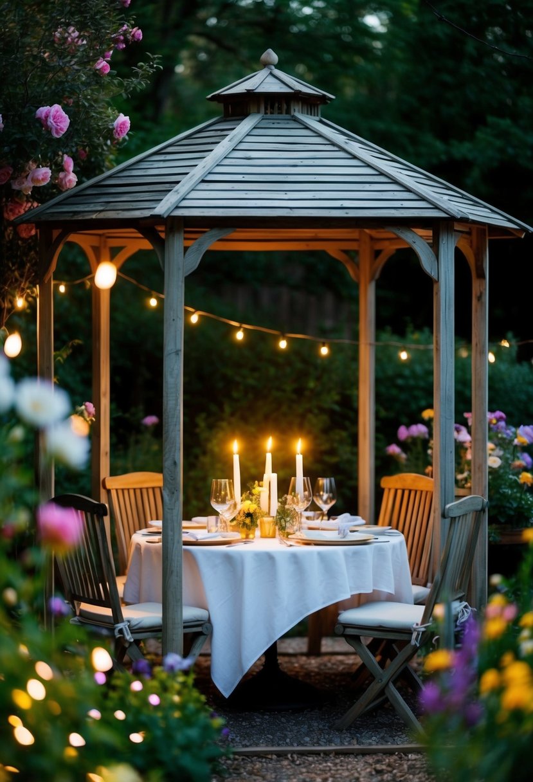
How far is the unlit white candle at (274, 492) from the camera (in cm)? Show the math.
Endpoints: (273, 472), (273, 517)
Actual size: about 26.8 cm
Size in pixels = 517 - 472 = 45 px
Focal length: about 1010 px
Depth = focal length * actual size / size in pixels = 1010 * 26.8 / 45 = 601.5 cm
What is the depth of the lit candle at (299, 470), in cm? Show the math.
Endpoints: (299, 438), (299, 495)
Actual size: about 33.6 cm
Size in pixels = 495 - 438 = 57 px
Depth = focal length * actual size / size in pixels = 1010 * 33.6 / 57 = 595.4 cm
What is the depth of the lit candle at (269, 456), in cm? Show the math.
Endpoints: (269, 436), (269, 475)
Actual size: about 23.4 cm
Size in pixels = 475 - 436 = 39 px
Depth = focal length * actual size / size in pixels = 1010 * 23.4 / 39 = 606.0 cm
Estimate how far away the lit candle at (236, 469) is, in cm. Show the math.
Endpoints: (235, 439), (237, 508)
Actual size: about 40.7 cm
Size in pixels = sqrt((237 - 235)^2 + (508 - 439)^2) = 69 px
Depth = focal length * actual size / size in pixels = 1010 * 40.7 / 69 = 595.8 cm
